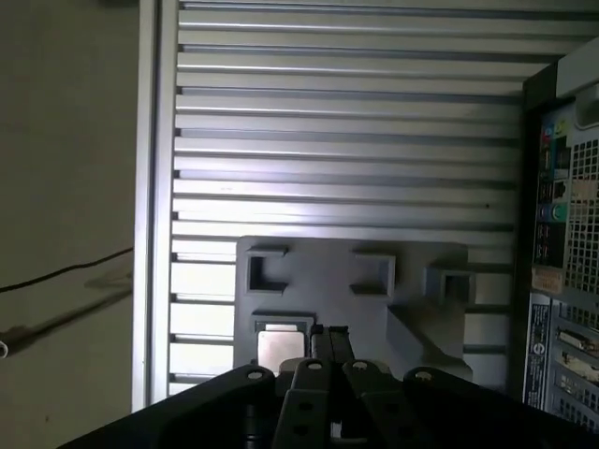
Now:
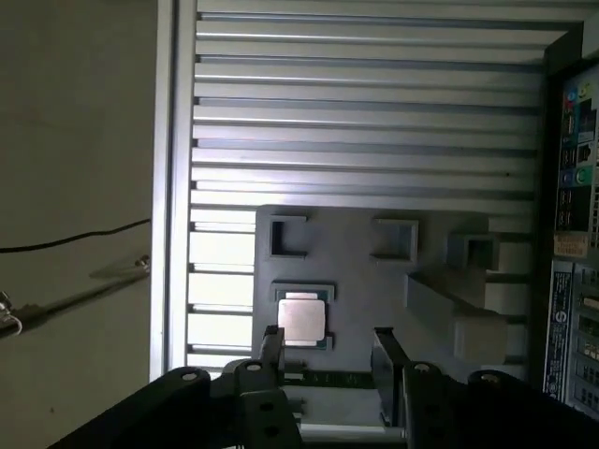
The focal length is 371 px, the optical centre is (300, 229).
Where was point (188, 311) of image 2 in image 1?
[170, 341]
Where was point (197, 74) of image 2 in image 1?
[178, 106]
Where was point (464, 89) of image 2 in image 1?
[445, 121]
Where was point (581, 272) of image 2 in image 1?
[558, 305]
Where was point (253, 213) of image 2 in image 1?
[234, 244]
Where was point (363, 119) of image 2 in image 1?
[344, 150]
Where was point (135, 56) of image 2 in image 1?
[129, 65]
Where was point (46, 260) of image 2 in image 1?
[40, 268]
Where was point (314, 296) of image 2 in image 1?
[294, 327]
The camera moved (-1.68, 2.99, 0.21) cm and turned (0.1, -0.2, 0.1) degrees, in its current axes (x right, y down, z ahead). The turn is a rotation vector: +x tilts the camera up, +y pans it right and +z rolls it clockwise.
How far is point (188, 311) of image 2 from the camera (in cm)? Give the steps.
In image 1: (170, 341)
Lens distortion: small
Without the rotation = (170, 341) rotated by (-0.1, 0.2, -0.1) degrees = (172, 342)
Parallax in y = 342 - 311 = 31 px
Pixels from centre = 342 - 229 = 113 px
Depth = (focal length * move down - pixels from centre * move ahead) / parallax = (371 * 2.99 - 113 * 0.21) / 31 = (1109.29 - 23.73) / 31 = 1085.56 / 31 = 35.0 cm
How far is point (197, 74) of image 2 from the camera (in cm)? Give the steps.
In image 1: (178, 106)
Lens distortion: small
Without the rotation = (178, 106) rotated by (-0.1, 0.2, -0.1) degrees = (179, 107)
Parallax in y = 107 - 74 = 33 px
Pixels from centre = 107 - 229 = -122 px
Depth = (focal length * move down - pixels from centre * move ahead) / parallax = (371 * 2.99 - (-122) * 0.21) / 33 = (1109.29 - (-25.62)) / 33 = 1134.91 / 33 = 34.4 cm
